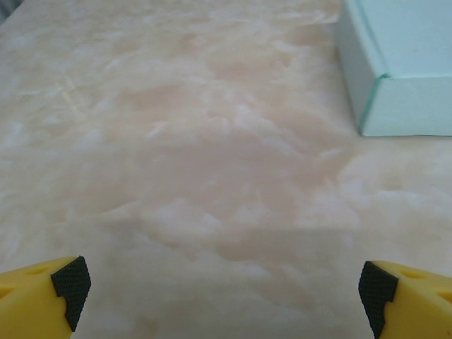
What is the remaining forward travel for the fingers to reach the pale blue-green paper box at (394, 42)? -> 10.6 centimetres.
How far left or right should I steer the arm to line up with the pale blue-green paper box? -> 9.8 centimetres right, approximately.
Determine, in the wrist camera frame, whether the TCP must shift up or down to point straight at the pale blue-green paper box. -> Move the hand up.
